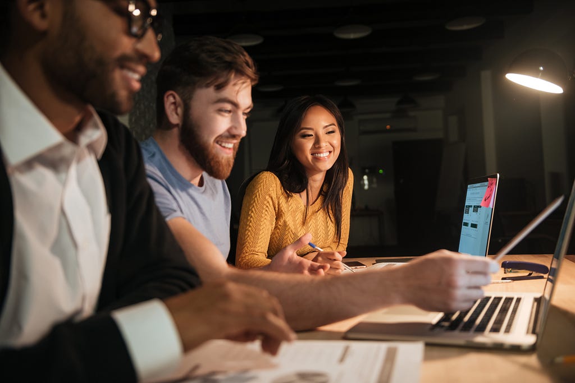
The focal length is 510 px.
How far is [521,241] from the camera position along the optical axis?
15.9 ft

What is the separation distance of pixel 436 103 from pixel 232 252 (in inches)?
361

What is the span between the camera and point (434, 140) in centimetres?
1078

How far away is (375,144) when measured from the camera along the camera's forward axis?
11.2 metres

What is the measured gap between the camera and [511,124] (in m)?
7.45

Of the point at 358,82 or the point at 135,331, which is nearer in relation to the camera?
the point at 135,331

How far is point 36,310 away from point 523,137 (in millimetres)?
7415

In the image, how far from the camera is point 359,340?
967mm

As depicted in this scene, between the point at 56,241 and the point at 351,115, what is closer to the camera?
the point at 56,241

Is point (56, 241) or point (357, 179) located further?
point (357, 179)

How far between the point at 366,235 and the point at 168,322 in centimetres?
1060

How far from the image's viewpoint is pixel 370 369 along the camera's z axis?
0.72 m

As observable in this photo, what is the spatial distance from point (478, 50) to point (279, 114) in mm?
4299

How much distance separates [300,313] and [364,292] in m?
0.14

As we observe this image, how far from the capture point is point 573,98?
506 cm

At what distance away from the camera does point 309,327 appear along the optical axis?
1.06 meters

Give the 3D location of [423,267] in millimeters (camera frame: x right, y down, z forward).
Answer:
(266, 149, 992)

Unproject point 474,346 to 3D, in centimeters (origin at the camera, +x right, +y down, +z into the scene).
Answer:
(33, 27, 90)

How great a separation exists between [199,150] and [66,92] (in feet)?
2.29

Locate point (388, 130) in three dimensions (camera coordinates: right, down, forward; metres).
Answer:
(2.21, -1.33, 11.16)

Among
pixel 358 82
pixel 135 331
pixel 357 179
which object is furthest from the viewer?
pixel 357 179

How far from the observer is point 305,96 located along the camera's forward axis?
8.66ft

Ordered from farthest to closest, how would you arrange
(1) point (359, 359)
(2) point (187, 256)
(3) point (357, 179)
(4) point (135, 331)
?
1. (3) point (357, 179)
2. (2) point (187, 256)
3. (1) point (359, 359)
4. (4) point (135, 331)
